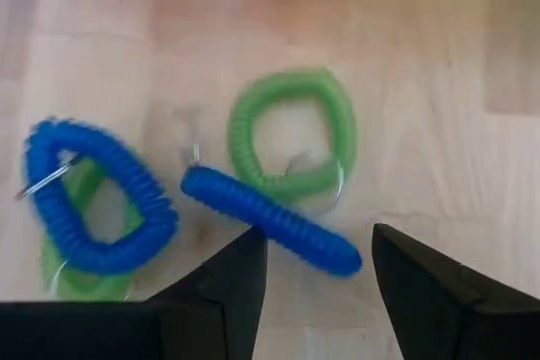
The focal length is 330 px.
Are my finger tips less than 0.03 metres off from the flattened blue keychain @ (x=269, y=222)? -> Yes.
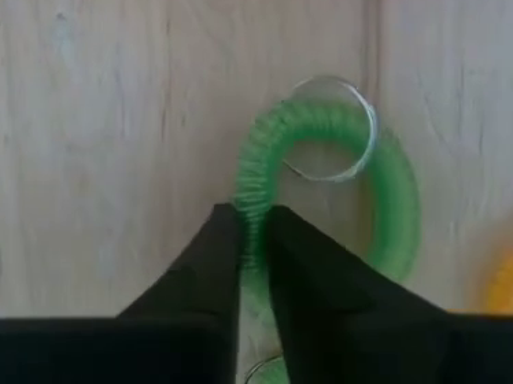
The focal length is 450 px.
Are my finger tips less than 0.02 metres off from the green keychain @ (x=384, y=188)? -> No.
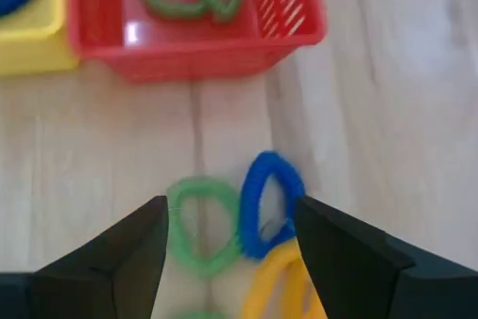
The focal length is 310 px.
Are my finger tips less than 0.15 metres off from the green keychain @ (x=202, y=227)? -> Yes.
